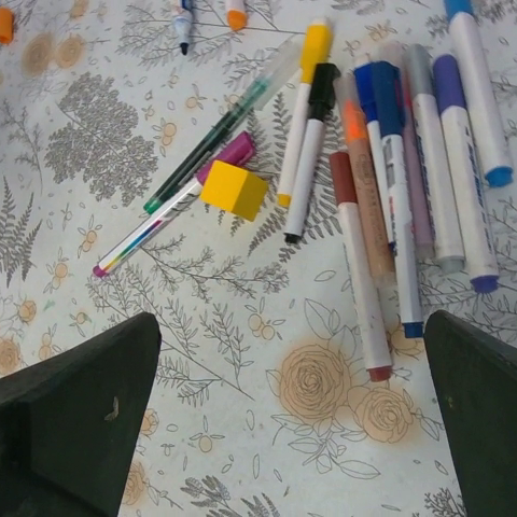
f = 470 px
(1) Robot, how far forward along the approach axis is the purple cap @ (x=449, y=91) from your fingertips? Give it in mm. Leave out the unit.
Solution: 135
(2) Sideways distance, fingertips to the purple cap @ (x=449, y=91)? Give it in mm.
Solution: right: 79
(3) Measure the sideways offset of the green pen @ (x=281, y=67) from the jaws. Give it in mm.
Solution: left: 7
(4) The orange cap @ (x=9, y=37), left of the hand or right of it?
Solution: left
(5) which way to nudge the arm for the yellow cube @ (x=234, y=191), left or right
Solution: left
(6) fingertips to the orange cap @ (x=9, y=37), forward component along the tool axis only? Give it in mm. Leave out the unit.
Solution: 342
